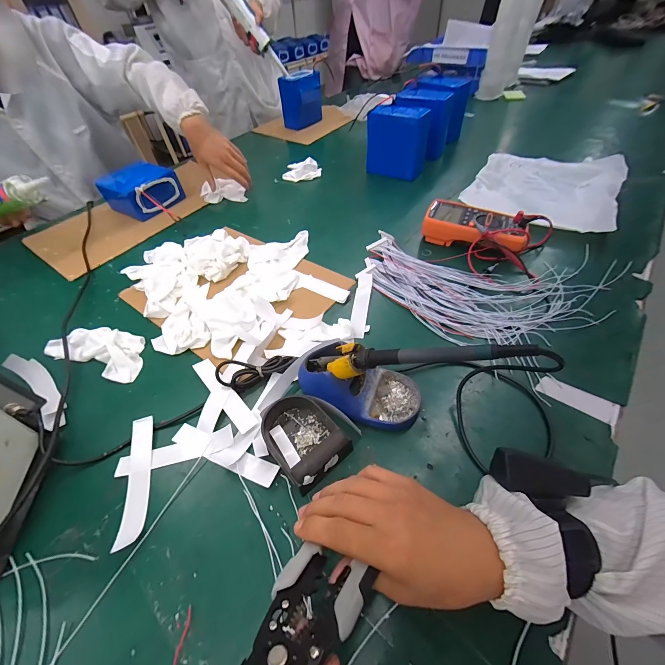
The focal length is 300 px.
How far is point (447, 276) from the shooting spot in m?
0.518

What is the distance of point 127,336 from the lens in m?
0.494

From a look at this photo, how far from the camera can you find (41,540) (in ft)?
1.059

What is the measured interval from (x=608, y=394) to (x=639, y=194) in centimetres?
58.2

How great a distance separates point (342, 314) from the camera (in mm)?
497

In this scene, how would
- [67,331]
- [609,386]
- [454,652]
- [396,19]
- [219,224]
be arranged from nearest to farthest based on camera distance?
[454,652] → [609,386] → [67,331] → [219,224] → [396,19]

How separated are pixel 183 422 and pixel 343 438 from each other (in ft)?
0.719

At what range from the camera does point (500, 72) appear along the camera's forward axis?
0.974m

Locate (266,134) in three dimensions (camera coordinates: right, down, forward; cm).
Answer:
(-23.5, -70.6, 108.3)

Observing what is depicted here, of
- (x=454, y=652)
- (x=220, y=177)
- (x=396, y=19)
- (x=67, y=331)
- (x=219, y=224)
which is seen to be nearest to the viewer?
(x=454, y=652)

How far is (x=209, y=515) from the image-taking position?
1.072 ft

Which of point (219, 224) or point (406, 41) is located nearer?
point (219, 224)

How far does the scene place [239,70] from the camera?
1020 mm

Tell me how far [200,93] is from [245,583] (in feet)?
4.530

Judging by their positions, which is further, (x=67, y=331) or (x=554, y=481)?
(x=67, y=331)

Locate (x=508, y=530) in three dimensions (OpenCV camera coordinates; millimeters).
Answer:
(134, 151, 232)

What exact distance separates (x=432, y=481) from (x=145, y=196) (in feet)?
2.646

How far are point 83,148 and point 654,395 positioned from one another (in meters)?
1.989

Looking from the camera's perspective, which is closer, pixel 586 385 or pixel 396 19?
pixel 586 385

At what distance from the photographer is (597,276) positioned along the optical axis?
48.4 cm

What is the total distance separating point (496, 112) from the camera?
3.508ft

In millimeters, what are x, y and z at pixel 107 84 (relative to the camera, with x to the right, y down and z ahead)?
(-548, -603, 739)

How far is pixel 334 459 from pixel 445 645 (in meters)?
0.173
